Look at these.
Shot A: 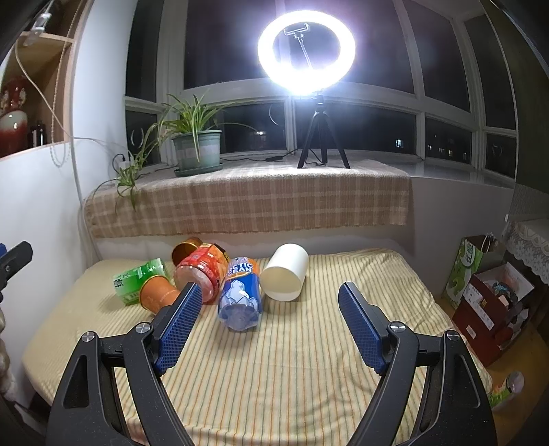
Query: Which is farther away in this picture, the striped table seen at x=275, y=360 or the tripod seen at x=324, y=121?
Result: the tripod
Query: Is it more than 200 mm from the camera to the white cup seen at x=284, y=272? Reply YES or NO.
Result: YES
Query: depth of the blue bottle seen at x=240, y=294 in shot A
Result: ~281 mm
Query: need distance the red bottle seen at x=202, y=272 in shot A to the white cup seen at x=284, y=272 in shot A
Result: ~132 mm
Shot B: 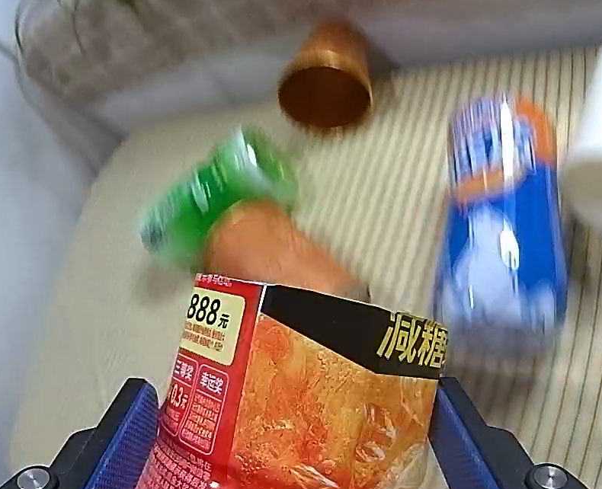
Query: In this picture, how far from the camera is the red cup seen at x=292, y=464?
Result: ~88 mm
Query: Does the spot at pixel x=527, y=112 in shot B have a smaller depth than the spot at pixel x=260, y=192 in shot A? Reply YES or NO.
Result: YES
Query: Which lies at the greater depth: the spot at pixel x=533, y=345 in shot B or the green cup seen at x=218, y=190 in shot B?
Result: the green cup seen at x=218, y=190 in shot B
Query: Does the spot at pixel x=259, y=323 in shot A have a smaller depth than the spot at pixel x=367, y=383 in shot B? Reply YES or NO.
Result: NO
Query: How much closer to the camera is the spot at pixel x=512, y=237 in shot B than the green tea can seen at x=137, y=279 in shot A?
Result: 150 mm
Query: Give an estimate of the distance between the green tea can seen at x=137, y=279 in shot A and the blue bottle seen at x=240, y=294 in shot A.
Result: ~219 mm
